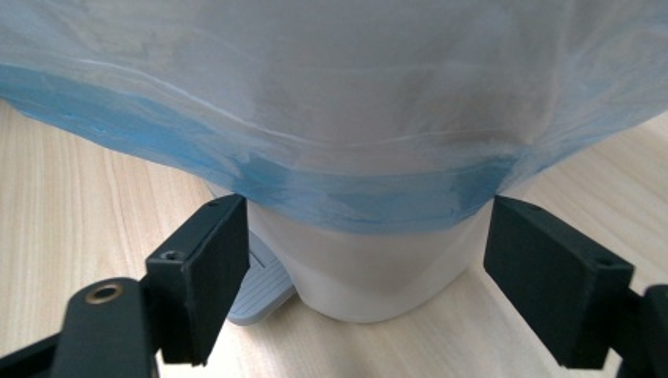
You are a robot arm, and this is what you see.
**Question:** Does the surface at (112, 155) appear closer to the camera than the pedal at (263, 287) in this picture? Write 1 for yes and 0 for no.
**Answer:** 0

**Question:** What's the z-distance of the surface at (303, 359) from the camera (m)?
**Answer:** about 0.17 m

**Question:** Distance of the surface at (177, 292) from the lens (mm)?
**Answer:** about 68 mm

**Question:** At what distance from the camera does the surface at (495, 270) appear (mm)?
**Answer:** about 102 mm

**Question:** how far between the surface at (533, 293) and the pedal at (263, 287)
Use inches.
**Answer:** about 5 in

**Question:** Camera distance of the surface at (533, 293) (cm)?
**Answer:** about 8 cm

